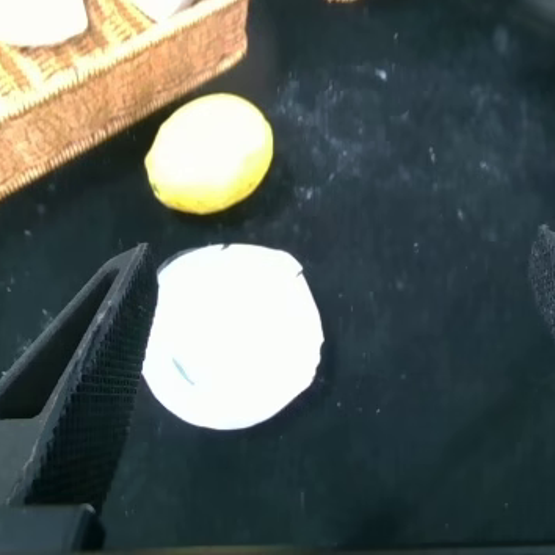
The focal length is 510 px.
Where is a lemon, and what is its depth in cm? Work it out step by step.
Position in the image: (210, 152)
Opposite edges: (162, 203), (256, 108)
Size in the image = √((256 - 162)² + (203 - 108)²) = 134 px
Real size ≈ 8.0 cm
Distance = focal length × real size / size in the image = 510 × 8.0 / 134 = 30.4 cm
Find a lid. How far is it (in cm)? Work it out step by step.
Position in the image: (235, 337)
Opposite edges: (221, 429), (250, 244)
Size in the image = √((250 - 221)² + (429 - 244)²) = 187 px
Real size ≈ 10.5 cm
Distance = focal length × real size / size in the image = 510 × 10.5 / 187 = 28.6 cm
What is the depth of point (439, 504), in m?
0.295
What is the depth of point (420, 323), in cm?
33.2
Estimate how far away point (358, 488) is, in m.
0.289
